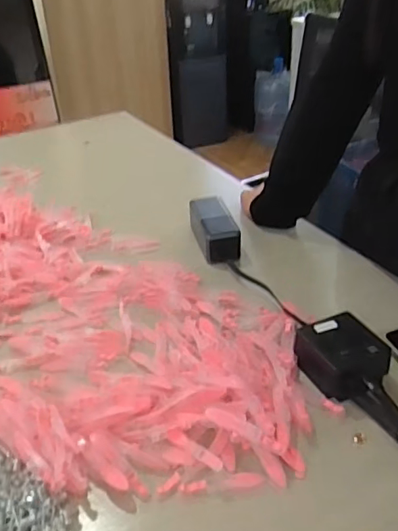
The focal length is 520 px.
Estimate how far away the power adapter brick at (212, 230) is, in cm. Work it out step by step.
Edge pixels: (202, 197), (231, 262)
Real size ≈ 11.0 cm
Apparent size = √((231 - 202)² + (262 - 197)²) = 71 px
Distance from the camera = focal length × real size / apparent size = 520 × 11.0 / 71 = 80.6 cm
